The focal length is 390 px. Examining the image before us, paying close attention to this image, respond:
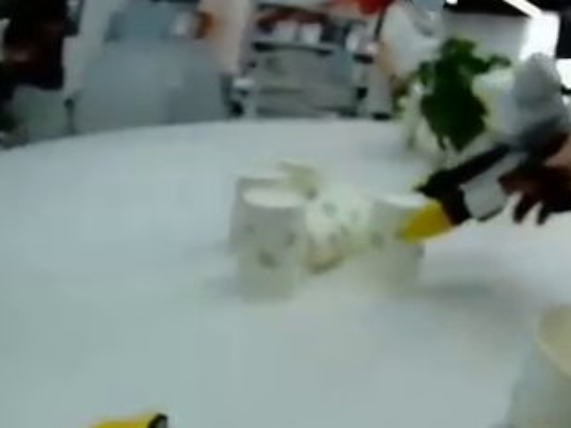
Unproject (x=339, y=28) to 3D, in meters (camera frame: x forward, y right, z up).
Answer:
(4.833, 0.609, 2.527)

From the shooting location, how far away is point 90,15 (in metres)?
3.93

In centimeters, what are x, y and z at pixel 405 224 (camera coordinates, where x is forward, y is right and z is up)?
(33.6, 10.7, -0.8)

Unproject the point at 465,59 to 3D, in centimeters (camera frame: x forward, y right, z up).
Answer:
(71.5, 36.1, 33.9)

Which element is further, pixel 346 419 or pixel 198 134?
pixel 198 134

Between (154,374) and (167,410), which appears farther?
(154,374)

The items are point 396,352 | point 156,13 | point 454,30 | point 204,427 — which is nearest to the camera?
point 204,427

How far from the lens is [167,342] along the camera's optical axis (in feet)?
0.92

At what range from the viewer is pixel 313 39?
4.92 m

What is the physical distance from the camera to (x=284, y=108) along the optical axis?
2.60m

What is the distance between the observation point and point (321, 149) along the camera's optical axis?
0.92 meters

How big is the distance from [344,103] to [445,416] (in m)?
2.56

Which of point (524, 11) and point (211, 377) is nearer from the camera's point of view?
point (211, 377)

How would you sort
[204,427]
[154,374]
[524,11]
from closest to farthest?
[204,427] → [154,374] → [524,11]

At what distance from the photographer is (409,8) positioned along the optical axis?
148.0 centimetres

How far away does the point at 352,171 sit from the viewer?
746 millimetres

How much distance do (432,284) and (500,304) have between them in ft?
0.24

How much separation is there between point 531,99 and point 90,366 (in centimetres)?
40.3

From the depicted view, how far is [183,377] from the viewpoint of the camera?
24.9 centimetres

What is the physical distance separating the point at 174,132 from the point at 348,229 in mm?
771

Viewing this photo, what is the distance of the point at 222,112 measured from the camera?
3.975ft

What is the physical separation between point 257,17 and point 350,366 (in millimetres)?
5312

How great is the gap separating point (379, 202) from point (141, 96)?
95.8 cm
